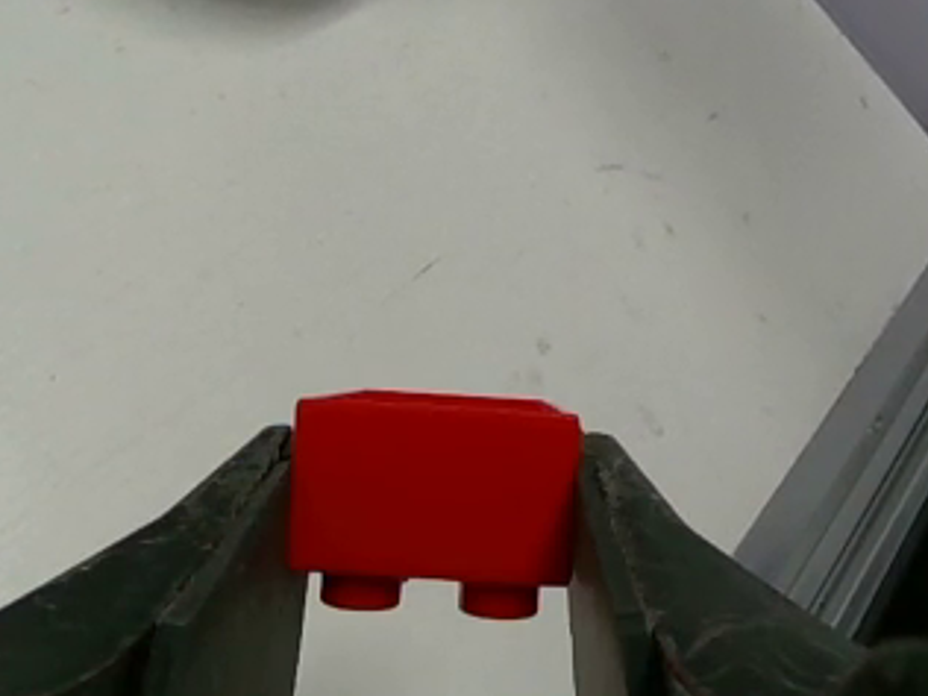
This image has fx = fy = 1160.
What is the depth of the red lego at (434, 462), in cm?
12.7
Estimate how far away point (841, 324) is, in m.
0.53
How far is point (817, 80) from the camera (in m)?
0.61
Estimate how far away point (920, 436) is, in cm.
52.5
